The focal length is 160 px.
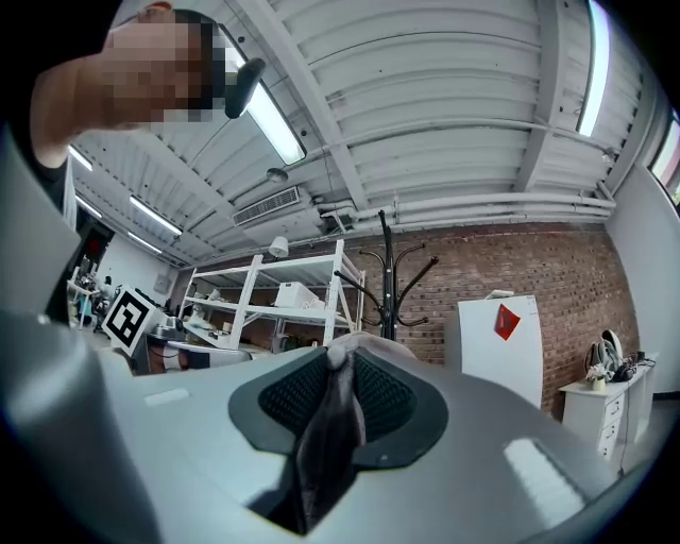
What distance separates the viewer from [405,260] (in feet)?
5.348

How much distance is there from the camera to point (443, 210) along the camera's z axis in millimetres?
1379

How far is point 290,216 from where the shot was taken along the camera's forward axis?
1.816 metres

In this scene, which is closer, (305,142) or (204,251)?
(305,142)

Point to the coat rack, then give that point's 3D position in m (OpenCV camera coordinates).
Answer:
[389,278], at (0.171, 0.033, 0.561)

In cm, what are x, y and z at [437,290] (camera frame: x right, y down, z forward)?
(89.8, 19.7, 137.2)

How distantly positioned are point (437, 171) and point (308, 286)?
1.908 metres

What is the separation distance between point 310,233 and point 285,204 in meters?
0.520

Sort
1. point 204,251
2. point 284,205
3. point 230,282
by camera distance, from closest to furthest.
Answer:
point 284,205 → point 230,282 → point 204,251

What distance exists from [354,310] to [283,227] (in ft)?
4.598

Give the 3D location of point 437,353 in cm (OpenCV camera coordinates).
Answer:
(80.6, 70.6, 114.8)

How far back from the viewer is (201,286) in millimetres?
2815

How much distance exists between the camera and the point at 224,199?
171.8 centimetres

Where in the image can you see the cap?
(326, 426)

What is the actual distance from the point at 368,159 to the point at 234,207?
82.96 inches

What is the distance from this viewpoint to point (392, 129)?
3.376 feet

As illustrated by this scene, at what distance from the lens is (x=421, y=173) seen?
1.429m

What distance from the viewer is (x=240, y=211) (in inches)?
76.58

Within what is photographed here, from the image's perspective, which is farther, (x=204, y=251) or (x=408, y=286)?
(x=204, y=251)
